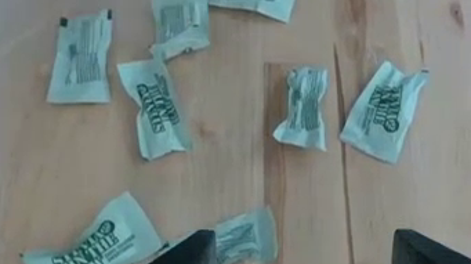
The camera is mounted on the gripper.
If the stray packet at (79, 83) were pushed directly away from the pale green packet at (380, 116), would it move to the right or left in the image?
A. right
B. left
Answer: B
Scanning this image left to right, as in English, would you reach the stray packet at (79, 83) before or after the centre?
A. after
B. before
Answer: B
